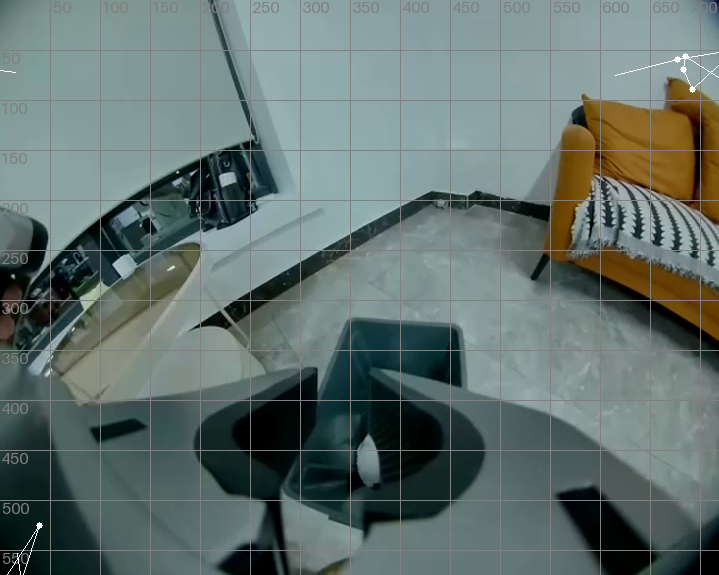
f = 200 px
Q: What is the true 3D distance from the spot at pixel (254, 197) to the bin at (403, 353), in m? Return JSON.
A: {"result_m": 0.788}
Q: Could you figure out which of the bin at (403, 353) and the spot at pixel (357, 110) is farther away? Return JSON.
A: {"result": "spot at pixel (357, 110)"}
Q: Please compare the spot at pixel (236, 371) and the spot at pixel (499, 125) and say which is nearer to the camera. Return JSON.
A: {"result": "spot at pixel (236, 371)"}
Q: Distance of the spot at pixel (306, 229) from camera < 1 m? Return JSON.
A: {"result": true}
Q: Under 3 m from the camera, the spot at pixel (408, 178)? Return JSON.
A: {"result": true}
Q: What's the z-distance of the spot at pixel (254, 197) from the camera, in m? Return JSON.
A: {"result_m": 0.713}
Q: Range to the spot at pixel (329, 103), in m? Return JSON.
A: {"result_m": 0.640}
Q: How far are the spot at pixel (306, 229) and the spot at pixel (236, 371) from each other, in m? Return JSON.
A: {"result_m": 0.637}
